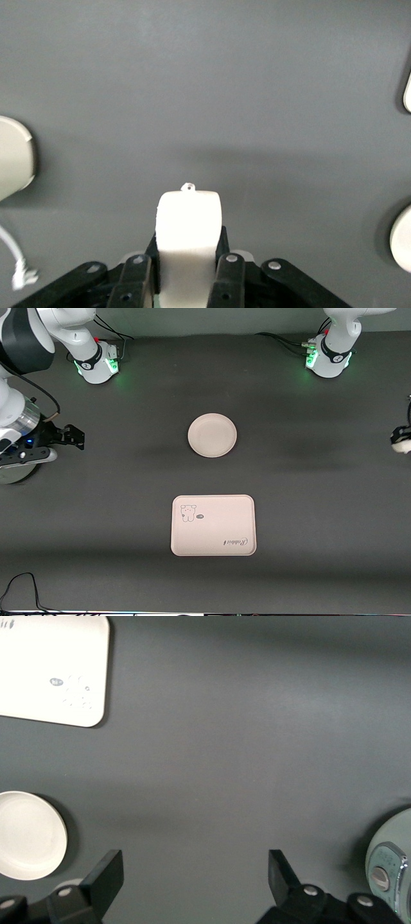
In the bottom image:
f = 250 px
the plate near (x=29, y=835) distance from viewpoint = 0.544 m
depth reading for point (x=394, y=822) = 0.473 m
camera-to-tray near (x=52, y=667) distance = 0.485 m
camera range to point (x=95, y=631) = 0.469 m
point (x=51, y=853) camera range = 0.546 m
